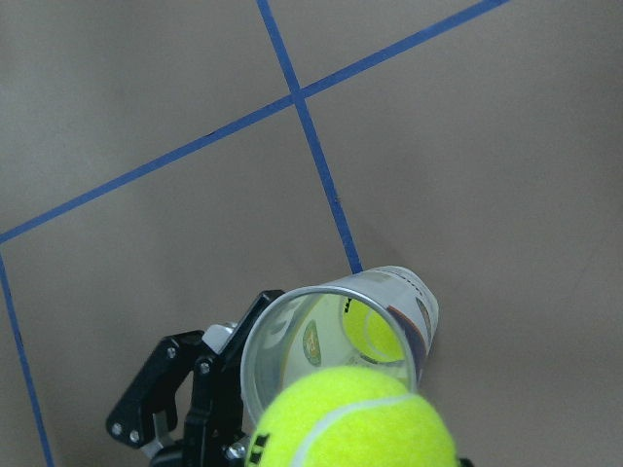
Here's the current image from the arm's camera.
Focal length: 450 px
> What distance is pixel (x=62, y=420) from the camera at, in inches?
19.3 in
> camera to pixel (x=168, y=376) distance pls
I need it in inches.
8.6 in
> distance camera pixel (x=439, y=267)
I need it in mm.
373 mm
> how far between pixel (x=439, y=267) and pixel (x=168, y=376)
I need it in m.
0.237 m
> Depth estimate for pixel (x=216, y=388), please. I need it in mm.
210 mm
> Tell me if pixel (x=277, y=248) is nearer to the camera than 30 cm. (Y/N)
N
